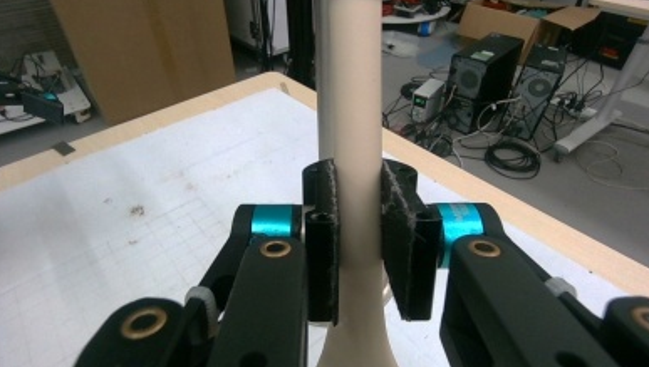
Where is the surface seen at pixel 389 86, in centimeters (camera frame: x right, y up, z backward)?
(38.6, 57.8, -215.8)

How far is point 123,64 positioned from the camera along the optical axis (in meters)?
1.72

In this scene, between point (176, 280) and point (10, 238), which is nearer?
point (176, 280)

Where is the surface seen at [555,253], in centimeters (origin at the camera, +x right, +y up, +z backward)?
(25.8, -7.8, -40.9)

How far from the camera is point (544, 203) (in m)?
1.40

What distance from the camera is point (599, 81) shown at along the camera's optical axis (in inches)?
80.68

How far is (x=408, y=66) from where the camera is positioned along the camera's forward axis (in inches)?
93.29

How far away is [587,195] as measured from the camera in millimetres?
1425

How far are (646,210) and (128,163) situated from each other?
5.569 feet

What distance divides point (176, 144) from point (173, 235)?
20.1 cm

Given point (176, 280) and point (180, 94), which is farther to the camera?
point (180, 94)

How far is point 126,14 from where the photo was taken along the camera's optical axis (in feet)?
5.27

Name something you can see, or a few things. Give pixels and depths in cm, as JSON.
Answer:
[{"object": "spatula handle", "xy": [349, 77], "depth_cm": 9.7}]

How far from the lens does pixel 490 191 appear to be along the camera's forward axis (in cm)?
49.1

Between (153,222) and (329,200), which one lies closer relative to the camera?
(329,200)

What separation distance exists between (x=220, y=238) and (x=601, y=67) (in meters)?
2.64

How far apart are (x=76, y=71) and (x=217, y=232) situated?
2142mm

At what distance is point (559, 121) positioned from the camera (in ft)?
5.88
